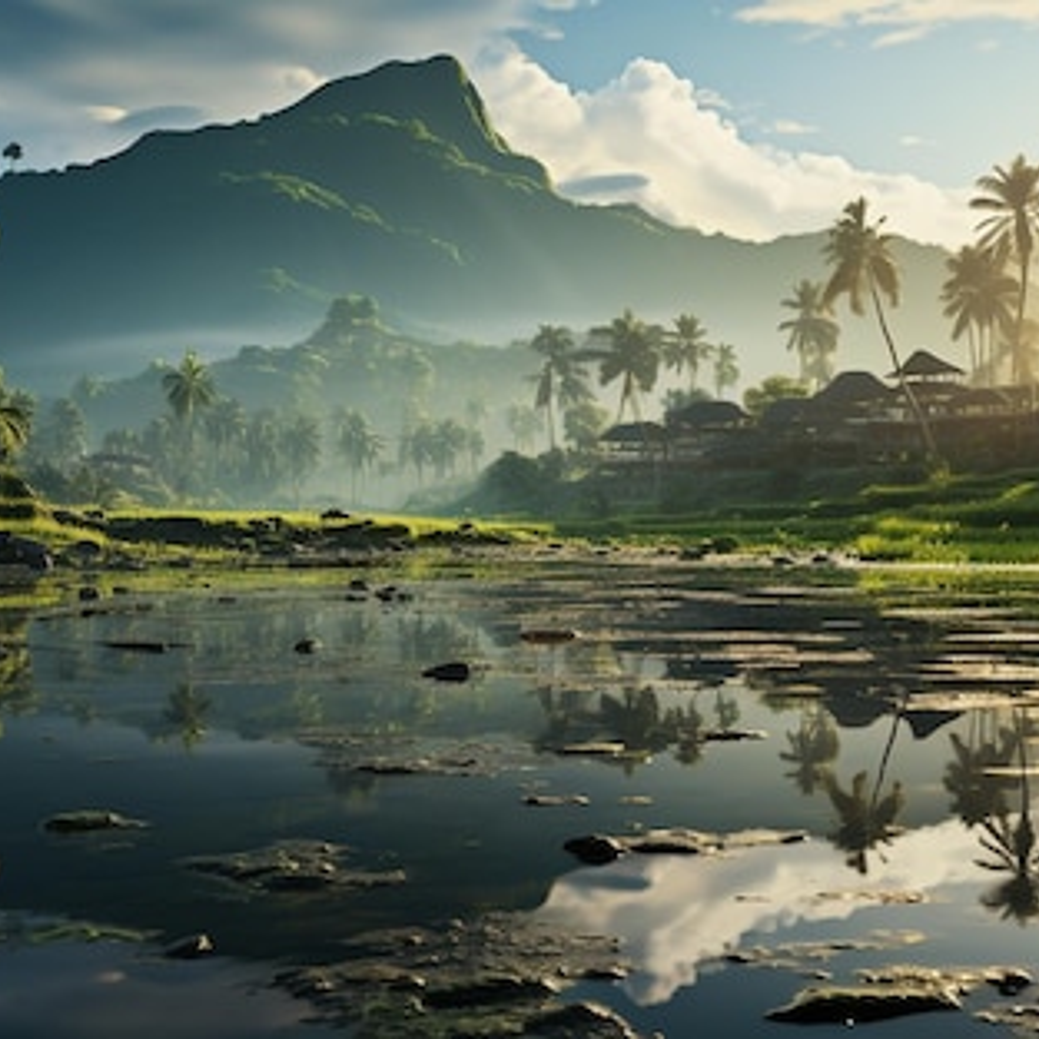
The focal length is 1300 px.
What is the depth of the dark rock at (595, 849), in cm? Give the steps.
Edges: (562, 849), (628, 849)
True size ≈ 38.3 cm
Apparent size = 628 - 562 = 66 px
Depth = focal length · true size / apparent size = 1300 · 38.3 / 66 = 754.4 cm
